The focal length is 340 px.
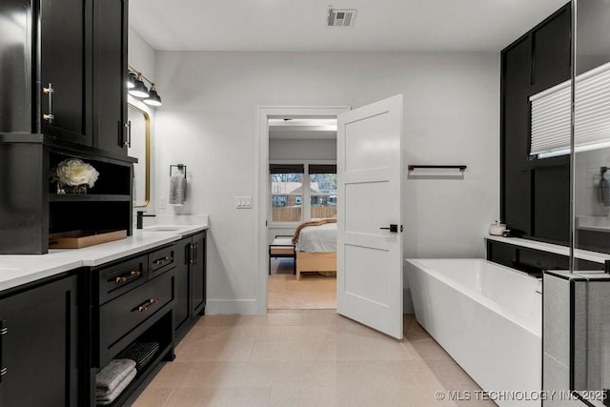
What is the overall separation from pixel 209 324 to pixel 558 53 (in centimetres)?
386

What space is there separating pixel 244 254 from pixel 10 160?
90.9 inches

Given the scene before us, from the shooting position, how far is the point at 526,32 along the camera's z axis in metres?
3.16

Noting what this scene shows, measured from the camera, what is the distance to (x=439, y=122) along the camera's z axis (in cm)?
358

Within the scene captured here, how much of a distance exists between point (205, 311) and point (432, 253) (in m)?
2.44

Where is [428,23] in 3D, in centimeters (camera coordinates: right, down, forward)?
(108, -158, 301)

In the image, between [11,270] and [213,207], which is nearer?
[11,270]

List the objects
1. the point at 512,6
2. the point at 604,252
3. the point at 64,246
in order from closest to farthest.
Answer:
1. the point at 604,252
2. the point at 64,246
3. the point at 512,6

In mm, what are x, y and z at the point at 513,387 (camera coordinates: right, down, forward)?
(1065, 941, 1763)

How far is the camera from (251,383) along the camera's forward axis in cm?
222

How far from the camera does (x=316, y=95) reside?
3.58m

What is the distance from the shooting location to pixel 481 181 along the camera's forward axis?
3.60 metres

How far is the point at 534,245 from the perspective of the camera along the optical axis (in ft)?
9.54

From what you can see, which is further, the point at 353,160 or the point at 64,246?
the point at 353,160

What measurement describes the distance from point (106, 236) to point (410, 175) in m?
2.78

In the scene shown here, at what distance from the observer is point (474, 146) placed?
141 inches

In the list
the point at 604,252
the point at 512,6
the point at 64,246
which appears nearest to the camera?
the point at 604,252

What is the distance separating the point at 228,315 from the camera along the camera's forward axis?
3539mm

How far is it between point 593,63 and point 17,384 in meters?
2.15

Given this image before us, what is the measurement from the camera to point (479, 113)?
11.8 feet

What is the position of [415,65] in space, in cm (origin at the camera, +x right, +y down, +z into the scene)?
(114, -144, 358)

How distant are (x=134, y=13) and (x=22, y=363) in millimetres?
2783

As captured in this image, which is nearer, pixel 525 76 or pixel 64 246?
pixel 64 246
